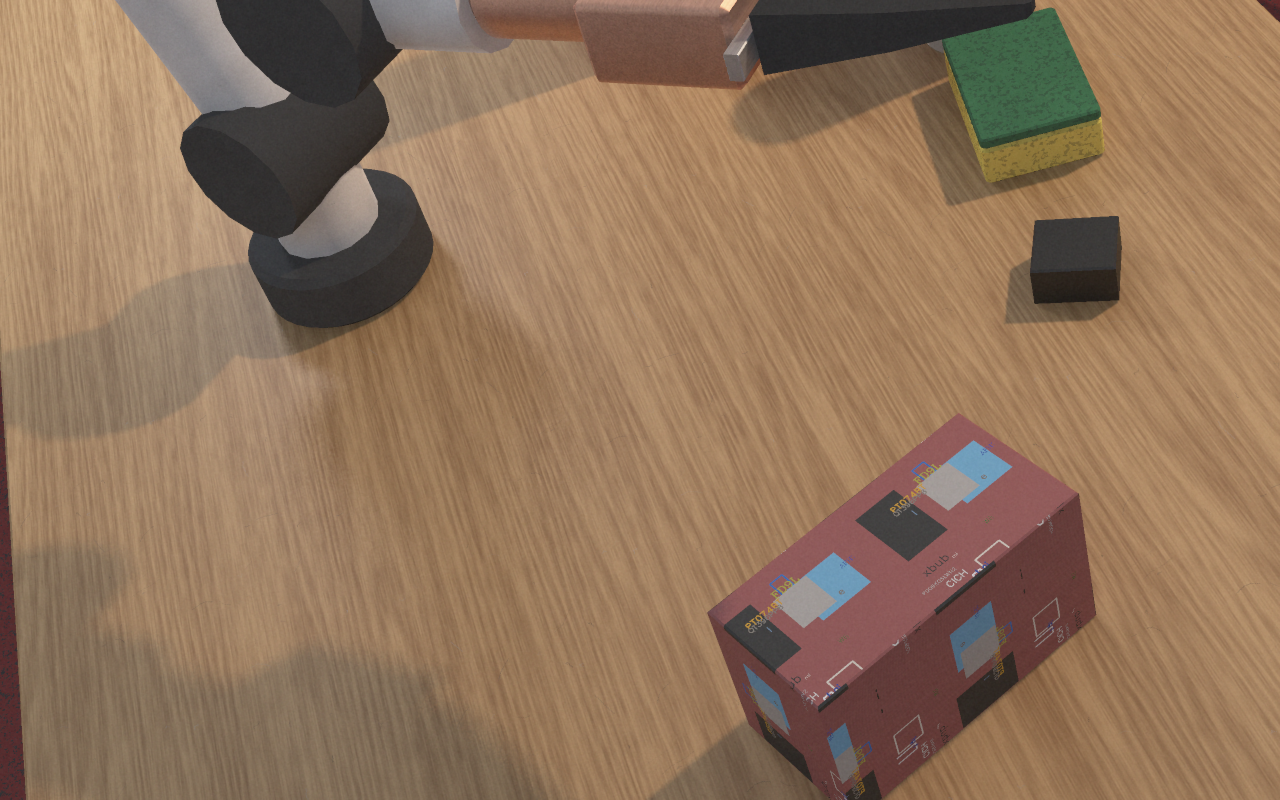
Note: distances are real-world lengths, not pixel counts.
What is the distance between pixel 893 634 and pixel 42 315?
0.59 meters

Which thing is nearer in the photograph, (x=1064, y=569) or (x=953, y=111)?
(x=1064, y=569)

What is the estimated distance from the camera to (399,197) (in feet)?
3.31

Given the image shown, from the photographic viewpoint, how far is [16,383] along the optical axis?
103.9cm

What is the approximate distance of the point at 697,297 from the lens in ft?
3.11

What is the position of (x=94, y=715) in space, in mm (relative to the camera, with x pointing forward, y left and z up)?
(860, 243, -140)

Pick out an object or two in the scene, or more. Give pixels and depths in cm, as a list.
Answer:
- sponge (1023,96): 94.6 cm
- box (907,611): 69.2 cm

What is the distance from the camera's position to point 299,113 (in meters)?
0.93

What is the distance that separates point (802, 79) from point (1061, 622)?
0.40 meters

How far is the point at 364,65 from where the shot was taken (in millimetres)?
742

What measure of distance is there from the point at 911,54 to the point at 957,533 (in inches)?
15.92

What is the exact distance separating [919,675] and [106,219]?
62.3cm

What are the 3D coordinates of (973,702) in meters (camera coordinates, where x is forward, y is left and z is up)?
(0.736, -0.127, -0.115)

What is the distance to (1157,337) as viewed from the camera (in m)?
0.85

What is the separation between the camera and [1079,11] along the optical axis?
1027 millimetres

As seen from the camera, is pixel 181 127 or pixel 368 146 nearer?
pixel 368 146

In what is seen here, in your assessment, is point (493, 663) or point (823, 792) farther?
point (493, 663)

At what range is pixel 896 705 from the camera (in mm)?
703
